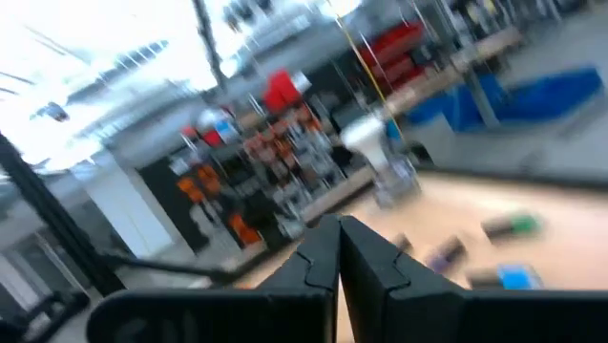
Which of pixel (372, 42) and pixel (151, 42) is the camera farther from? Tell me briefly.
Pixel (372, 42), by depth.
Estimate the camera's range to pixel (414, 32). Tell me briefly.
14.4 feet from the camera.
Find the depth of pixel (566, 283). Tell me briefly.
Pixel (566, 283) sits about 0.9 feet away.
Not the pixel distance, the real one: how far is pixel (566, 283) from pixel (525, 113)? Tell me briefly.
I get 9.5 feet.
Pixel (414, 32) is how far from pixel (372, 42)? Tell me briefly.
The distance is about 2.0 feet.
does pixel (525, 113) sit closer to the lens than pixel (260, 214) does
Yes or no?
no
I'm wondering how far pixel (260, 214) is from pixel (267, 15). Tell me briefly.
I'd say 13.6 feet.
